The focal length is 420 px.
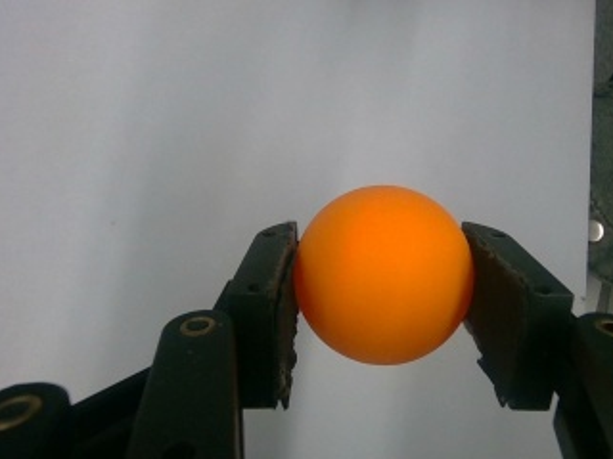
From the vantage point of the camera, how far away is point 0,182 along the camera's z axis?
248 mm

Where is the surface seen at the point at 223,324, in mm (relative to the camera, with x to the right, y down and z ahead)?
(-12, 14, 64)

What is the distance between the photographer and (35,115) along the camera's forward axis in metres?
0.253

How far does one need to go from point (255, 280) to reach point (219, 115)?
0.194 meters

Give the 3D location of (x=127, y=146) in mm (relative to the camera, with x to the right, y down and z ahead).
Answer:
(-101, -48, 246)

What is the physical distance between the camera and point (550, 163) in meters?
0.224

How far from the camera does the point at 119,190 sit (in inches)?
9.53

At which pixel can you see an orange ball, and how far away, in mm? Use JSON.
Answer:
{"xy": [384, 274], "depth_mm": 73}

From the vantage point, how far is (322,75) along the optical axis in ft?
0.803

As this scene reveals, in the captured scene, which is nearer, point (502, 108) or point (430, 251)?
point (430, 251)

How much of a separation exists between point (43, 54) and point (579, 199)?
323 mm

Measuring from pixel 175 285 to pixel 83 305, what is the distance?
0.163 feet

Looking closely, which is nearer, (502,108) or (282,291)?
(282,291)

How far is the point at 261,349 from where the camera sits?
6.7 cm

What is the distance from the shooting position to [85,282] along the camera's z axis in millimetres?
235

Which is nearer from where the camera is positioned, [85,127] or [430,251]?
[430,251]

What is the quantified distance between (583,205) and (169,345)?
237 millimetres

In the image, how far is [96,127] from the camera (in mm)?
249
